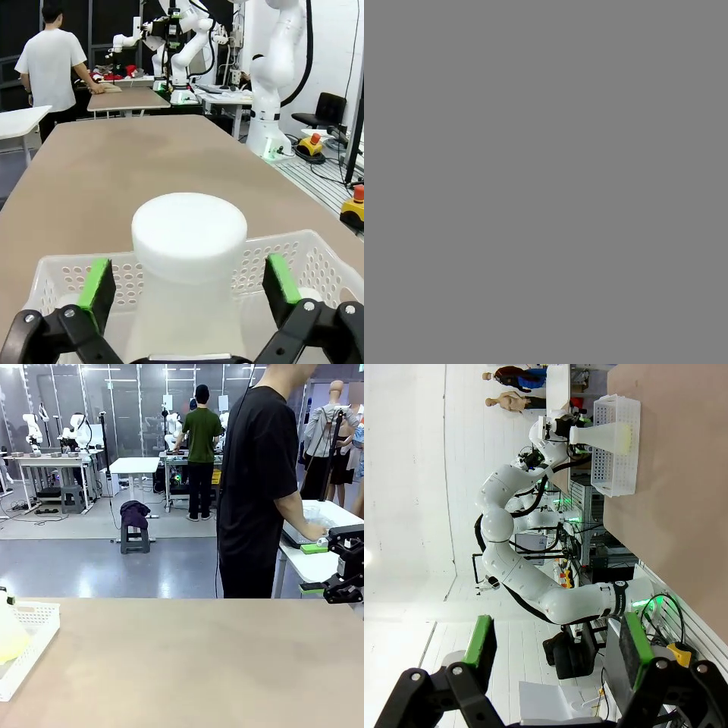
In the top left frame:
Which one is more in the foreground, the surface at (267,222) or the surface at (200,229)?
the surface at (200,229)

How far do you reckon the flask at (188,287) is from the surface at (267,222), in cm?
approx. 34.5 cm

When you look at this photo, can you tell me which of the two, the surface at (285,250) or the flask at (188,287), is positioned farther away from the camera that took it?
the surface at (285,250)

